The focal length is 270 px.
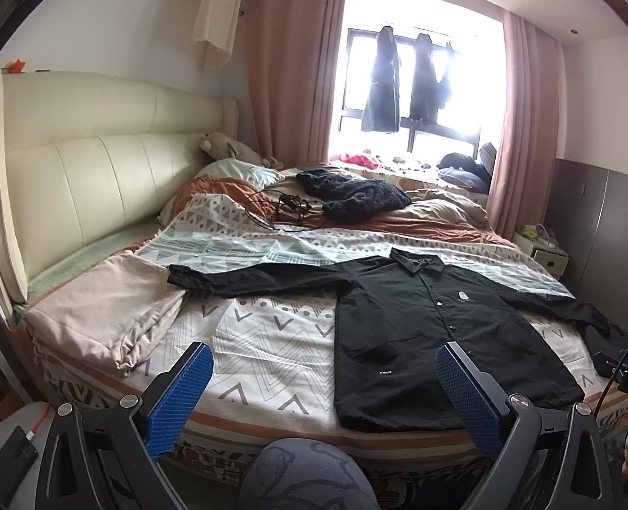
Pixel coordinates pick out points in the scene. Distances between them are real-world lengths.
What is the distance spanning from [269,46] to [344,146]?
1048mm

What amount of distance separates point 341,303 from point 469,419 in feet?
1.601

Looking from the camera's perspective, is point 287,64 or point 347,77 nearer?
point 287,64

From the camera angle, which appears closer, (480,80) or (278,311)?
(278,311)

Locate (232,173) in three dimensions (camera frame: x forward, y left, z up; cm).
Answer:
(121.1, 39.3, 39.3)

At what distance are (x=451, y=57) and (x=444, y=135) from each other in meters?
0.930

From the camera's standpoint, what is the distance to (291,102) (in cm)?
164.9

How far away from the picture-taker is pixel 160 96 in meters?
0.956

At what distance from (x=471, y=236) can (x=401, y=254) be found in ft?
1.808

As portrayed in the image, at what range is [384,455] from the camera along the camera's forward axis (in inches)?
10.23

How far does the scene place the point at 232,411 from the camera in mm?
289

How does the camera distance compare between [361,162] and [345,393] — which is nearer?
[345,393]

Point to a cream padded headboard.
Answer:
[81,189]

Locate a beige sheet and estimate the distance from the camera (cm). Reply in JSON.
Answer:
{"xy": [102, 311], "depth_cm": 38.2}

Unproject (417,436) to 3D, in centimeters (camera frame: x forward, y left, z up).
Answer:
(26.4, -13.0, -23.0)

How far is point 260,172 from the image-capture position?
1.258 metres

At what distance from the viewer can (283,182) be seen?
1406mm

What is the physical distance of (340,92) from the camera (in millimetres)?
2371

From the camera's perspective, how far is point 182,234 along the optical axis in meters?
0.878

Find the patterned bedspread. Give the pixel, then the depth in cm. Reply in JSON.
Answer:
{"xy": [268, 346], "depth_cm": 42.5}
